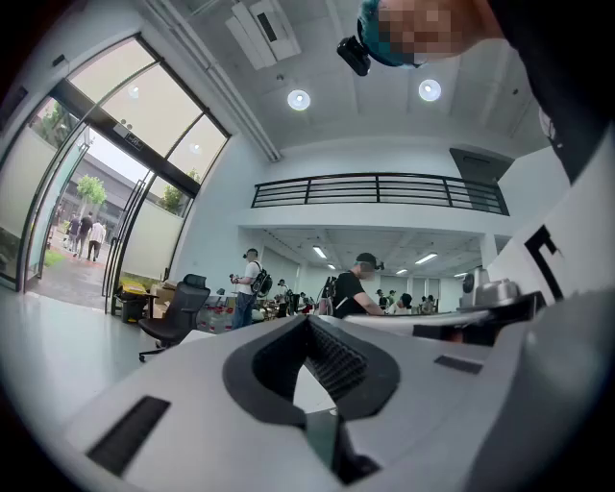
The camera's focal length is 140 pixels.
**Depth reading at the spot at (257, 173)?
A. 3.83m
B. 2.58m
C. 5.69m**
A.

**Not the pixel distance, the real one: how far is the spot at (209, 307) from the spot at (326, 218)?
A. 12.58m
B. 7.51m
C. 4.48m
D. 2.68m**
D.

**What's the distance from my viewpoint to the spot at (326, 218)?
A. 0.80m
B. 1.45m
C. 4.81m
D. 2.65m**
D.

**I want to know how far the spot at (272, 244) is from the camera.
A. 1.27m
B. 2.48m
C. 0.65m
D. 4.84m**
D.

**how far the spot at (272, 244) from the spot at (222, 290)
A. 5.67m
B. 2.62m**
B.

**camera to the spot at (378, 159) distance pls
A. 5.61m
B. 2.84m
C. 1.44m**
B.

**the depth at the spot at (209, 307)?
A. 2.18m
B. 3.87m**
A.

